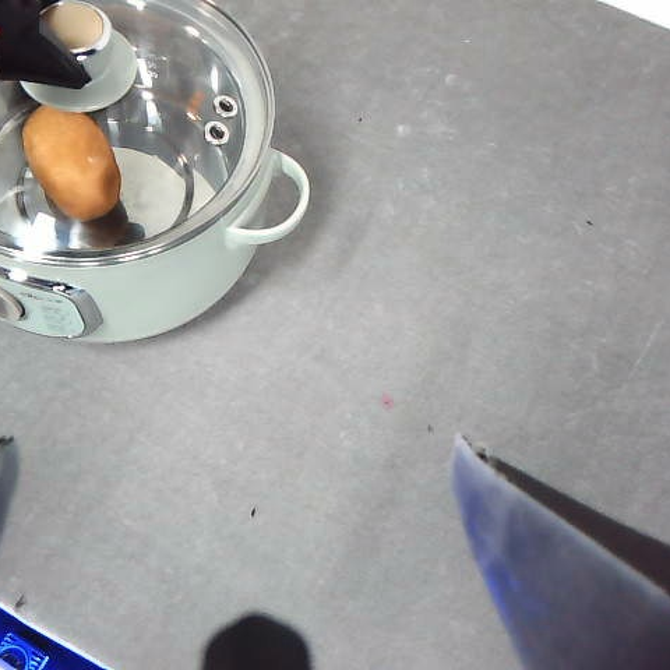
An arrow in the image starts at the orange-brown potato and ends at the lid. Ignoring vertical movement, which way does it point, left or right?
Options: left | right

right

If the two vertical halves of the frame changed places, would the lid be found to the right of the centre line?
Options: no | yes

yes

